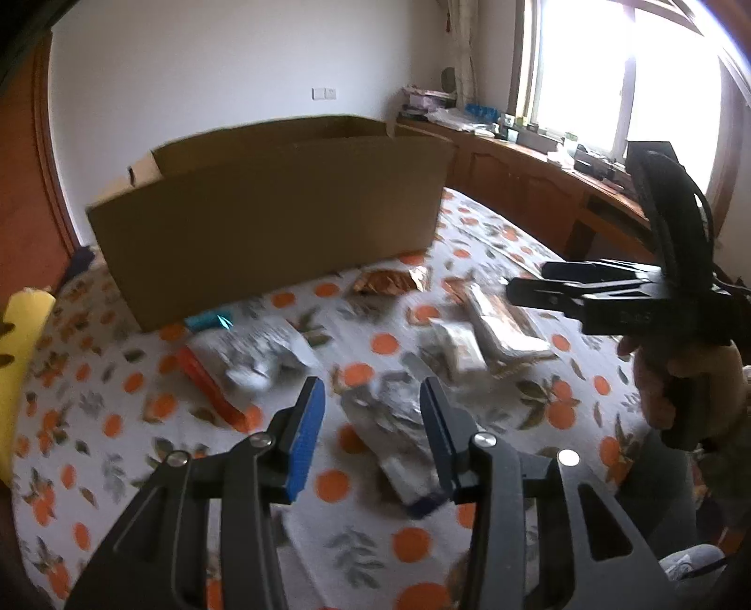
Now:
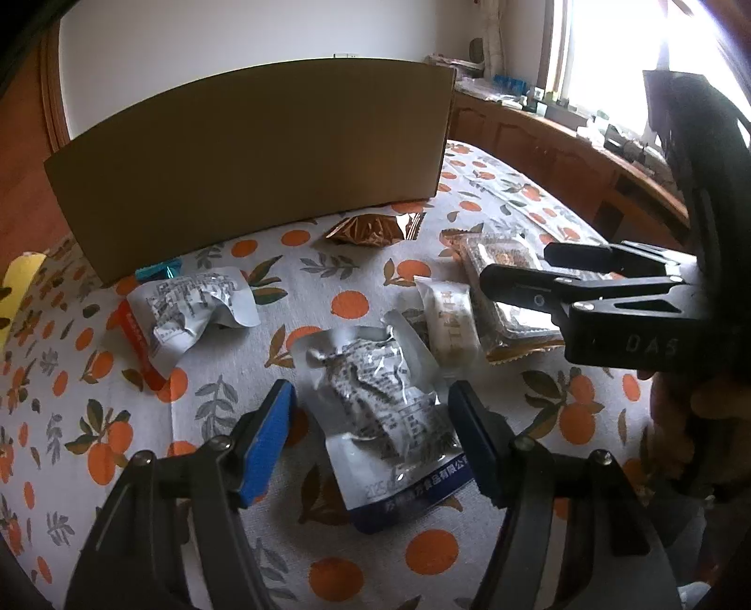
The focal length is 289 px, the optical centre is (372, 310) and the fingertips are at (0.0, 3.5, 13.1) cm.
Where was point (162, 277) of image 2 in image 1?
[218, 326]
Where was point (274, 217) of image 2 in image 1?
[306, 272]
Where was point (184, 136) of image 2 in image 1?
[232, 202]
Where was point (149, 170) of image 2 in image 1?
[198, 230]
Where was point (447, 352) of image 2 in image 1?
[463, 373]
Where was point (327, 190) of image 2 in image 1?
[349, 248]
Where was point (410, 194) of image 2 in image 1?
[412, 246]
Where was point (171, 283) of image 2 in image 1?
[232, 332]
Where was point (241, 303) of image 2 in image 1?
[299, 348]
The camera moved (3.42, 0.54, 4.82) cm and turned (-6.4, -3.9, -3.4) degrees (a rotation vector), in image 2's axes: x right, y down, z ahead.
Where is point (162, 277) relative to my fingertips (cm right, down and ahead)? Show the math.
Match in image 1: (218, 326)
Lens distortion: too large to triangulate
Depth by eye ≈ 14.9 cm
Right of the camera ≈ -13.5 cm
Down from the camera ≈ -2.1 cm
Offset = (right, down, depth) - fingertips = (-13.5, -2.1, 14.9) - (0.0, 3.5, 13.1) = (-13.5, -5.6, 1.8) cm
Between the fingers? no
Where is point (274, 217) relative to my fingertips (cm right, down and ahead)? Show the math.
Match in image 1: (306, 272)
Lens distortion: too large to triangulate
Depth by eye ≈ 19.8 cm
Right of the camera ≈ -7.3 cm
Down from the camera ≈ -6.9 cm
Offset = (right, down, depth) - fingertips = (-7.3, -6.9, 19.8) - (0.0, 3.5, 13.1) = (-7.3, -10.4, 6.7) cm
Between the fingers? no
